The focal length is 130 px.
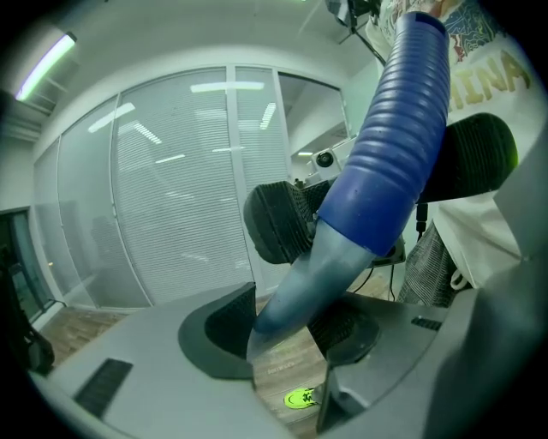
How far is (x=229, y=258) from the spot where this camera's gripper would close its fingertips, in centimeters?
114.8

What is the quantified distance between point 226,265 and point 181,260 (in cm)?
41.2

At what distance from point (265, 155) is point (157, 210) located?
3.458 feet

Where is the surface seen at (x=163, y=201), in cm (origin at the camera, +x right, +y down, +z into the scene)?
(-94.9, -15.0, 86.9)

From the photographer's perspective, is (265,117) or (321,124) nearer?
(265,117)

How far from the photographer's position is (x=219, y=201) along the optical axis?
1.021 metres

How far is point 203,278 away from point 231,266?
0.302 m

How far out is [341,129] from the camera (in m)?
2.140

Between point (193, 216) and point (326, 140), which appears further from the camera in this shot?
point (326, 140)

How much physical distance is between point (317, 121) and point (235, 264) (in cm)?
321.0

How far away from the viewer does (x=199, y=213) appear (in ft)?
3.216

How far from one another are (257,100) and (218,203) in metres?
1.033

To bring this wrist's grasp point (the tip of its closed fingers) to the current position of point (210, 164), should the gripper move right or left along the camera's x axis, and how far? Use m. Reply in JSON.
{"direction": "left", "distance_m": 0.565}

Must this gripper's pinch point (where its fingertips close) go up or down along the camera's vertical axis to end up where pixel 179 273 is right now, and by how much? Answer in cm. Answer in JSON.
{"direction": "down", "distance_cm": 44.9}

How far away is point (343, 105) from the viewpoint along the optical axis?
127.0 centimetres

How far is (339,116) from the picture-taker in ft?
6.196

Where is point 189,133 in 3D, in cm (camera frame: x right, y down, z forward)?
(-73.9, -72.6, 84.0)

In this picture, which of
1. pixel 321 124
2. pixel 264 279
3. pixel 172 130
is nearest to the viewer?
pixel 172 130

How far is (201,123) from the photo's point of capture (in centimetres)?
85.6

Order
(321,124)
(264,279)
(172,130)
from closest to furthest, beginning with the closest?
1. (172,130)
2. (264,279)
3. (321,124)

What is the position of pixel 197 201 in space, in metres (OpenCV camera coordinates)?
(-0.664, -0.156, 0.961)

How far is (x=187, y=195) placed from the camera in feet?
3.037

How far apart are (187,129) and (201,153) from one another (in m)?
0.267

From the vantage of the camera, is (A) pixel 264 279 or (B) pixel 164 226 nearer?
(B) pixel 164 226

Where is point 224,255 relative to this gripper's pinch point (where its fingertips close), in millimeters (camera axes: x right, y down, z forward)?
(-491, 274, 993)

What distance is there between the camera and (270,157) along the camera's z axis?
109.7 cm

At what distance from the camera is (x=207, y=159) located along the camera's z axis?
0.933 meters
